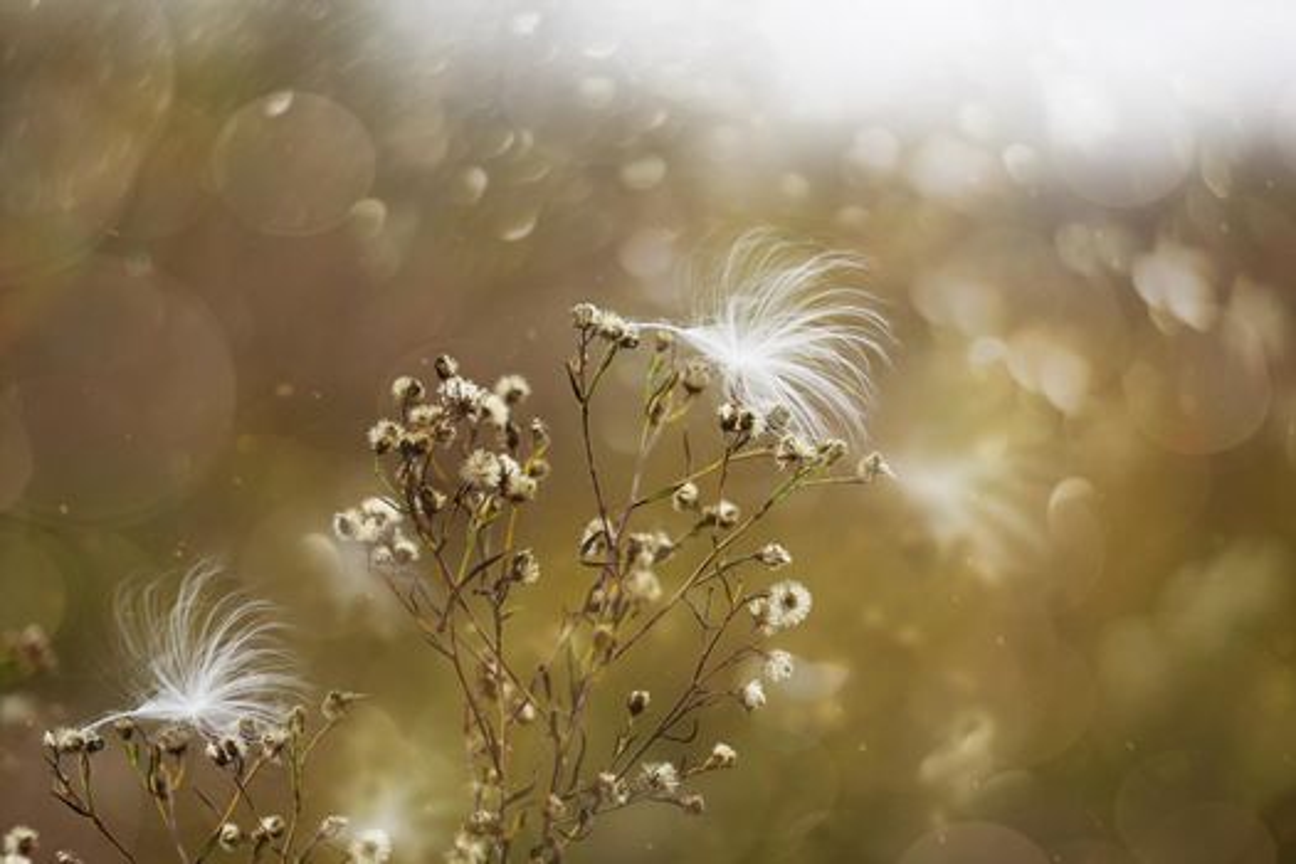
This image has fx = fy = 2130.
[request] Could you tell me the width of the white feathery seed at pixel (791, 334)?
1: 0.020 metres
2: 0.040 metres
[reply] 2: 0.040 metres
